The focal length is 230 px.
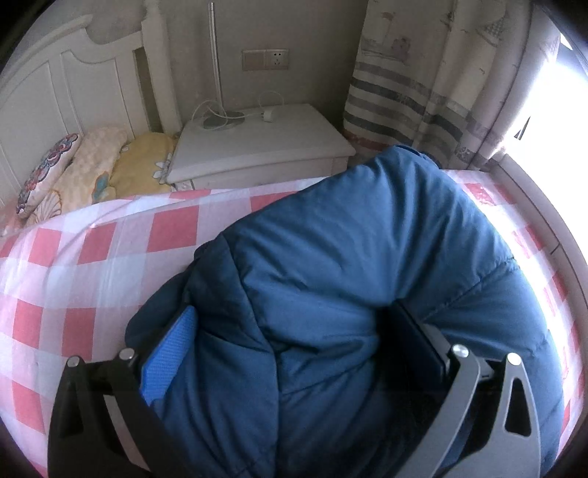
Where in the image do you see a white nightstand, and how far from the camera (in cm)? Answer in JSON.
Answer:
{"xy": [257, 143], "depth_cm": 60.1}

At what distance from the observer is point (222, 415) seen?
7.4cm

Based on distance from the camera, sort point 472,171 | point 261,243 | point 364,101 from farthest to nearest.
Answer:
point 364,101 > point 472,171 > point 261,243

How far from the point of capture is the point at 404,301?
9.8 centimetres

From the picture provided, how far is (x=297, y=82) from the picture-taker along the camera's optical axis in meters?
0.74

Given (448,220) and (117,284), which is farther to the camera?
(117,284)

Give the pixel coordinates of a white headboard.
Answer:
(55,88)

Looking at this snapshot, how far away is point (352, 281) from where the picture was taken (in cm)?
10.1

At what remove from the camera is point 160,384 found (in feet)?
0.20

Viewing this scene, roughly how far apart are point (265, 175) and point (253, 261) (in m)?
0.54

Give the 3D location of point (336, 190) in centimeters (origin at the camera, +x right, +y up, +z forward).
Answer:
(2.4, 2.8, 12.2)

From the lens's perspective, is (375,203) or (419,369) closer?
(419,369)

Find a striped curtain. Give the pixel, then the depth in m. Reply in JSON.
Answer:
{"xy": [422, 92], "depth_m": 0.450}

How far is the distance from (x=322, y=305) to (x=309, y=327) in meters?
0.01

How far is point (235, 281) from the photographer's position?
0.320 ft

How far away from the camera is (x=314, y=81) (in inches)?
29.48

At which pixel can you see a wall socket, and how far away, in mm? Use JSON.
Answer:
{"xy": [265, 59], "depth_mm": 630}

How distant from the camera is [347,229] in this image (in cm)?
10.9

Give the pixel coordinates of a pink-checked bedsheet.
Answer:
[91, 257]

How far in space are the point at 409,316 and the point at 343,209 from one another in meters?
0.06

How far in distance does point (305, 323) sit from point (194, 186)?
576 millimetres

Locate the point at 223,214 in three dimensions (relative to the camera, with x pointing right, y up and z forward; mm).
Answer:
(-74, 28, 231)
